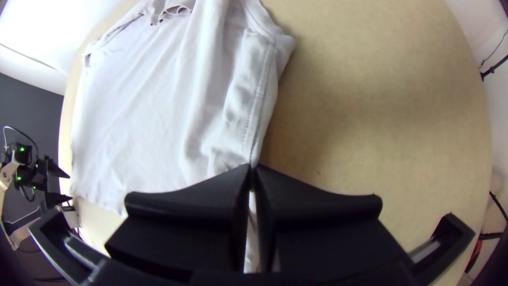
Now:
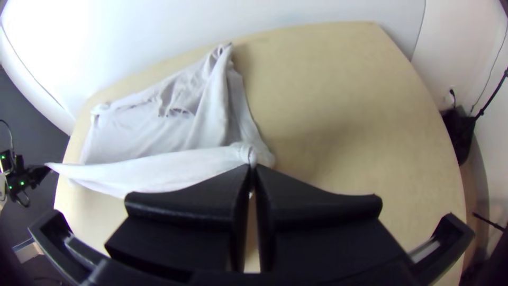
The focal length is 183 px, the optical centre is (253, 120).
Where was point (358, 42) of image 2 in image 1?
out of view
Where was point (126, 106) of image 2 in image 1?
[116, 29]
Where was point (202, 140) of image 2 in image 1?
[203, 28]
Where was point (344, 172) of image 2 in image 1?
[379, 59]
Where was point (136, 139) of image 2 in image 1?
[128, 55]
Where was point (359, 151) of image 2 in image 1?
[391, 40]
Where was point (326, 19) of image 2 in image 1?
out of view
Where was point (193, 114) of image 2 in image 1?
[191, 8]
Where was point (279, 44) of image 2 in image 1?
out of view
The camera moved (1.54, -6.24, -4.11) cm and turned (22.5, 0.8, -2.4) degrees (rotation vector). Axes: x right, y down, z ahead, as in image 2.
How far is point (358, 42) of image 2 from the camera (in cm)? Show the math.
Match in image 1: out of view, so can't triangulate
Depth by eye ~ 32.1 cm
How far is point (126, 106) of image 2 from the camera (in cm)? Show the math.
Match in image 1: (116, 29)
Lens distortion: too large to triangulate
Depth by eye ~ 43.7 cm
